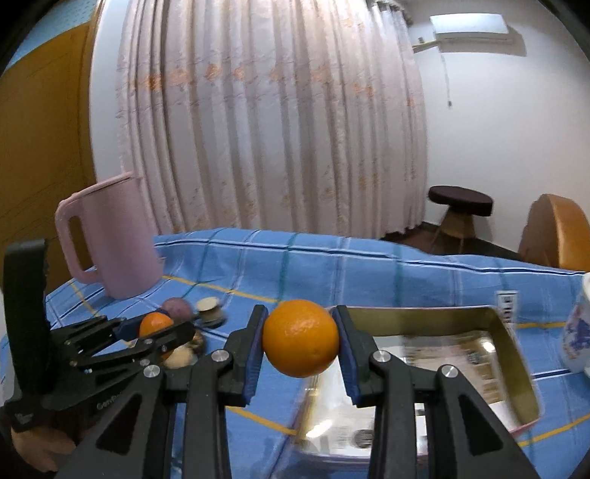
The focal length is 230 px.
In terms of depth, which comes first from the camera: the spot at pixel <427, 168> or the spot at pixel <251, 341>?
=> spot at pixel <251, 341>
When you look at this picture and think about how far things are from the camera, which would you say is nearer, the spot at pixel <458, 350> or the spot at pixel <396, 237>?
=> spot at pixel <458, 350>
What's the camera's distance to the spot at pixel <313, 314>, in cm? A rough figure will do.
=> 10
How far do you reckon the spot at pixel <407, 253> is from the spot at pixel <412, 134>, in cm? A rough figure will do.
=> 204
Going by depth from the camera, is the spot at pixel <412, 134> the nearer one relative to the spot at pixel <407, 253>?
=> No.
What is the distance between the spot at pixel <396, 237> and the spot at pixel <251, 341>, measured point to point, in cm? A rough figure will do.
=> 218
